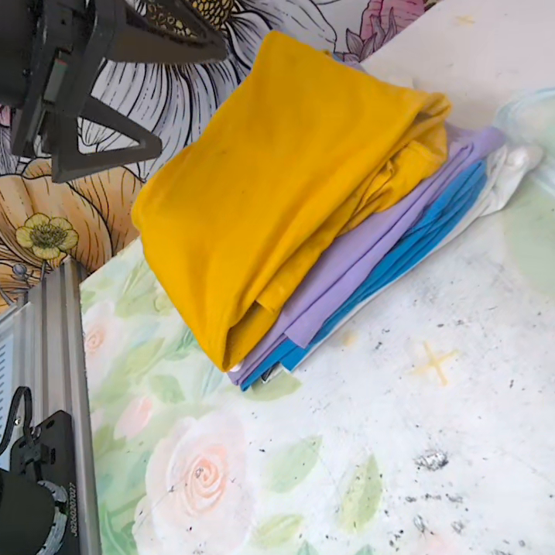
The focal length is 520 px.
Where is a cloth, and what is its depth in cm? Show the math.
Location: (320, 142)
Opposite edges: (163, 286), (376, 79)
Size in the image = √((376 - 163)² + (286 - 79)²) = 297 px
Real size ≈ 20.4 cm
Depth = focal length × real size / size in the image = 520 × 20.4 / 297 = 35.7 cm
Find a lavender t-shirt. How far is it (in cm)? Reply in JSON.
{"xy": [367, 242], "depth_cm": 34.0}
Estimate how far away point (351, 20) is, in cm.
53.5
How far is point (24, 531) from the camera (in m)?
0.382
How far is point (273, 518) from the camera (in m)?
0.332
